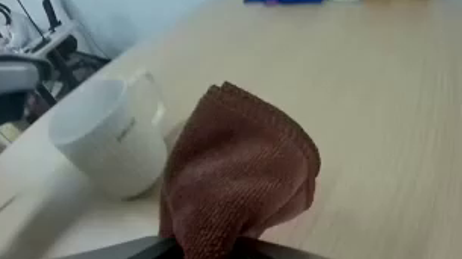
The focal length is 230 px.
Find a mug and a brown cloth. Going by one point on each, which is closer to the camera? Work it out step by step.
Mug: at (103, 127), depth ≈ 17.7 cm
Brown cloth: at (241, 167), depth ≈ 9.9 cm
Comparison: 9.9 < 17.7
Answer: brown cloth
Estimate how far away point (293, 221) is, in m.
0.16
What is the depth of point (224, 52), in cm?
38.2
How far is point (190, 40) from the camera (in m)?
0.47
